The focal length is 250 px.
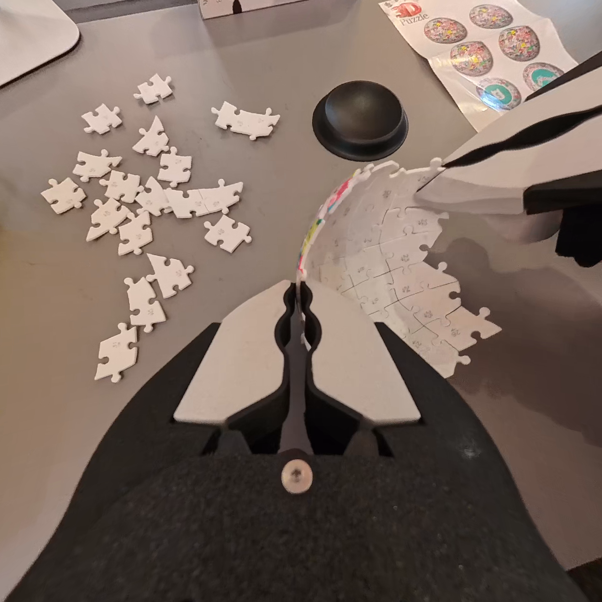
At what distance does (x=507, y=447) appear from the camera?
0.170 m

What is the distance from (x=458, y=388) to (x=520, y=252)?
126mm

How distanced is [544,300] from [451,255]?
78 mm

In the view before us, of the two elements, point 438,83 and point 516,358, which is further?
point 438,83

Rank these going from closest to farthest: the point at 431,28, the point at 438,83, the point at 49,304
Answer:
the point at 49,304, the point at 438,83, the point at 431,28

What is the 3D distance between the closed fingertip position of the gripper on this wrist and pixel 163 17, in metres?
0.368

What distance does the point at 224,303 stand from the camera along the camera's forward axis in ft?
0.645

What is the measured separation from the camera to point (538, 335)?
0.625ft

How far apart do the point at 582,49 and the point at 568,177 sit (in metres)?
0.346

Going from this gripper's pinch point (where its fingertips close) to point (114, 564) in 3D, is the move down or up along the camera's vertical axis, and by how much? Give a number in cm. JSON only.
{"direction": "down", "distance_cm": 5.0}

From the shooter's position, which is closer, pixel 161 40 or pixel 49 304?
pixel 49 304

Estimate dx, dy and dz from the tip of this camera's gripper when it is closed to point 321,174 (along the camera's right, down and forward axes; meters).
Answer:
(0.020, -0.105, 0.085)

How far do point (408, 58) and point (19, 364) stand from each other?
0.446m

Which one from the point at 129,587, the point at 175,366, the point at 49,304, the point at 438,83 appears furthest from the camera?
the point at 438,83

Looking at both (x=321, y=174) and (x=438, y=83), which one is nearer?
(x=321, y=174)

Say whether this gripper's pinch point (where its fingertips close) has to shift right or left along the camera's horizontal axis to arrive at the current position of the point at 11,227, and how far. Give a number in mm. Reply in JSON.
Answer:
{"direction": "left", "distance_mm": 242}

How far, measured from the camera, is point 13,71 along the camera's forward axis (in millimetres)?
254

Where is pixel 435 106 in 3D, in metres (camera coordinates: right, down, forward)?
(0.132, -0.192, 0.250)

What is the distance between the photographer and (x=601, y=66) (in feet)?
0.352

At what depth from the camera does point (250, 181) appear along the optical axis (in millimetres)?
226

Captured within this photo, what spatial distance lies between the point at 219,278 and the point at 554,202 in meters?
0.196

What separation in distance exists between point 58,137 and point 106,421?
0.262 m

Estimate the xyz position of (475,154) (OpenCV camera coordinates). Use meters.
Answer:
(0.090, -0.075, 0.130)

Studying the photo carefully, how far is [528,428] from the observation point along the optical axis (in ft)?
0.569

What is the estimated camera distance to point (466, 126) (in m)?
0.243

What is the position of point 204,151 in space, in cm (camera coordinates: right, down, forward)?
(-8.9, -13.8, 23.4)

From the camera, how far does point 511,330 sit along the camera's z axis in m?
0.191
